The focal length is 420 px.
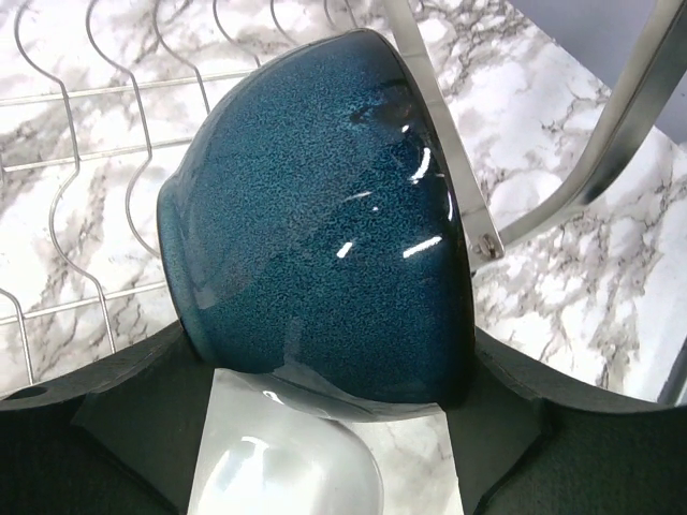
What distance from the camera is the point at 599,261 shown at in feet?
1.139

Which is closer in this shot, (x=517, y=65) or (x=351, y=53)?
(x=351, y=53)

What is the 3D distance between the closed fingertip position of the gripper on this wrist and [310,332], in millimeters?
58

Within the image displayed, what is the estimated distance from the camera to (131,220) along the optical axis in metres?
0.278

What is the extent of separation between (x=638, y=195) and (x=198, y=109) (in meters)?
0.378

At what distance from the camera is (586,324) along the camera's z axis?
33.1cm

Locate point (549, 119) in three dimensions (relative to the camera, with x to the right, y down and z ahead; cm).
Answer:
(17.9, -12.7, 37.1)

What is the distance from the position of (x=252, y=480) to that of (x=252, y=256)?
15.5 centimetres

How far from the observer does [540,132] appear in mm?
365

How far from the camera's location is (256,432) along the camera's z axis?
0.661ft

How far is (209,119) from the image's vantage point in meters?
0.110

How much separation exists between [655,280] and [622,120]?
0.267 metres

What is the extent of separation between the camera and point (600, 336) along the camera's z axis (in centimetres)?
33.1

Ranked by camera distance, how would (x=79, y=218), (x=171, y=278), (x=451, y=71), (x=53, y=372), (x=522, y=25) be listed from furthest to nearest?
1. (x=522, y=25)
2. (x=451, y=71)
3. (x=79, y=218)
4. (x=53, y=372)
5. (x=171, y=278)

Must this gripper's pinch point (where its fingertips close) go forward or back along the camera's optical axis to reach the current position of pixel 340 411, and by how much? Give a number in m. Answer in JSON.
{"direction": "back", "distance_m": 0.043}

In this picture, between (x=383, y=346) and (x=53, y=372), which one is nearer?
(x=383, y=346)

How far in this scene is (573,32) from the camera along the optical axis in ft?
1.306

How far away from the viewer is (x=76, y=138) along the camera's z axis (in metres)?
0.284

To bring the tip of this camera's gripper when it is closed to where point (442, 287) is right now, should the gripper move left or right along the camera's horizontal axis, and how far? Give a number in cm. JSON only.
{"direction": "right", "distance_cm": 2.6}

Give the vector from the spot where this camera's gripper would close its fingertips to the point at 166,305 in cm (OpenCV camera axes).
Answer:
(-11.0, 0.9, 12.2)

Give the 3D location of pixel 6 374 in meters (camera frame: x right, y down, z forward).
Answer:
(-0.200, 0.066, 0.245)

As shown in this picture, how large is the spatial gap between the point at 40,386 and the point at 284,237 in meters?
0.055

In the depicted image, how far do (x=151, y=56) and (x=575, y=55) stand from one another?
1.261ft

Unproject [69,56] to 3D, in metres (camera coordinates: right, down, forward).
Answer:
(-0.198, -0.147, 0.297)

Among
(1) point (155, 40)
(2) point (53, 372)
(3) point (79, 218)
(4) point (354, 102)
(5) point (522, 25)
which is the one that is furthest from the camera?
(5) point (522, 25)

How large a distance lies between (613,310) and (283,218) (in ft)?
1.126
